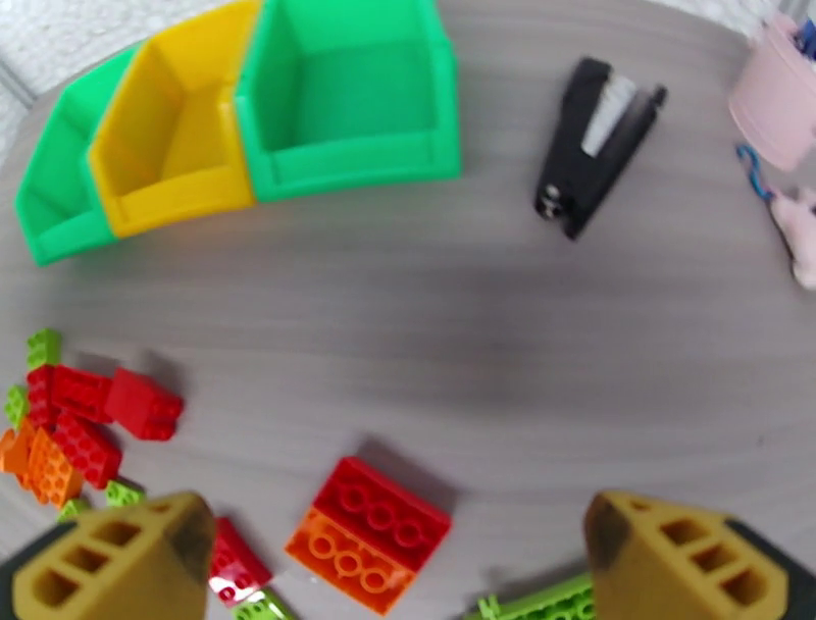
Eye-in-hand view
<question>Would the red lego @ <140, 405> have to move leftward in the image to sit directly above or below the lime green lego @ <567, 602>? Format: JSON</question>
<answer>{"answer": "no"}</answer>
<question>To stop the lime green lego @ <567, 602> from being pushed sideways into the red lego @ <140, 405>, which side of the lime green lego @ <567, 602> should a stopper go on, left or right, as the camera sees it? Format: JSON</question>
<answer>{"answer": "left"}</answer>
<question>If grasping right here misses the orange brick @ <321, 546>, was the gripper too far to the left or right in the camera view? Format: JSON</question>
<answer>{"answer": "right"}</answer>
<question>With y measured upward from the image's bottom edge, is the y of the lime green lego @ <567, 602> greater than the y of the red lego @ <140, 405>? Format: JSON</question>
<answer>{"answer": "no"}</answer>
